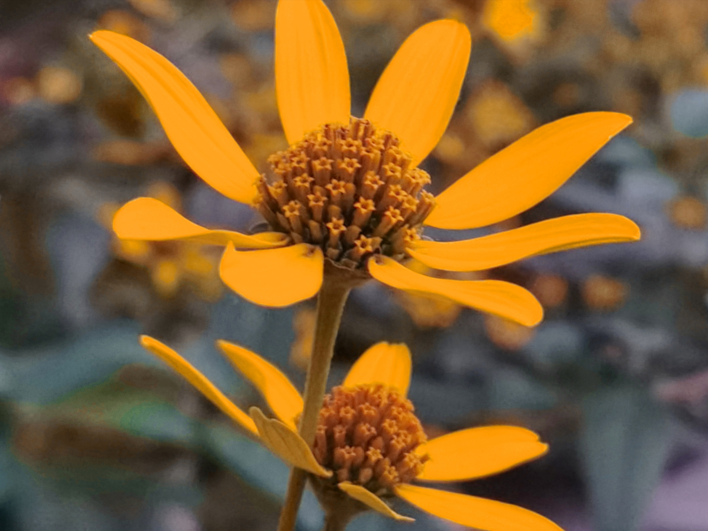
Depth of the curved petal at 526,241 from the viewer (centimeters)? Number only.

11

